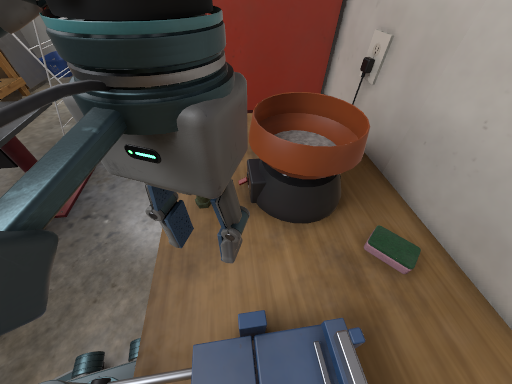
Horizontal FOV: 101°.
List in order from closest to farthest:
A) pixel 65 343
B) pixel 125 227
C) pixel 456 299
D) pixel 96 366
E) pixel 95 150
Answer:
pixel 95 150 < pixel 456 299 < pixel 96 366 < pixel 65 343 < pixel 125 227

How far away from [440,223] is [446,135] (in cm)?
20.3

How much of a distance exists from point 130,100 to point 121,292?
1.51m

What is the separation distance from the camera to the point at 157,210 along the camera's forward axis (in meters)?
0.16

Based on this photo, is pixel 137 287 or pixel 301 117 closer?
pixel 301 117

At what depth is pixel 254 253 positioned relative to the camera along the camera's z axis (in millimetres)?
477

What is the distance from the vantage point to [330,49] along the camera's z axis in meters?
0.89

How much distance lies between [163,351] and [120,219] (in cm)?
151.8

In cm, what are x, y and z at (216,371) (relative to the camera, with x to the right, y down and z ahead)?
(-5.1, 23.3, 27.5)

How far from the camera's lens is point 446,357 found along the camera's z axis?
0.35m

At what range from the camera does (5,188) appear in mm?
1787

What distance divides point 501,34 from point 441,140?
194 mm

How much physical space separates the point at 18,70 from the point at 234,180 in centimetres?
427.9

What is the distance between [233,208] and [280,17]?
92.7cm

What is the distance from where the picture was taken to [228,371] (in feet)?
0.90

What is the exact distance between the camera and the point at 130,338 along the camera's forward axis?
3.569ft

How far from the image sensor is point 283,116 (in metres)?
0.59

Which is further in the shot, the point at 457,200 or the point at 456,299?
the point at 457,200

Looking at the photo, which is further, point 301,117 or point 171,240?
point 301,117

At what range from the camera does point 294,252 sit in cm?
48.1

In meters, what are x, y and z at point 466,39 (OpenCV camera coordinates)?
(0.415, -0.301, 0.418)

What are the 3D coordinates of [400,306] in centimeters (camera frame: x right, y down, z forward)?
(27.8, 22.0, 40.8)

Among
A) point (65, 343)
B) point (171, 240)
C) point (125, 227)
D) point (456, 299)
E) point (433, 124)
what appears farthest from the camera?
point (125, 227)
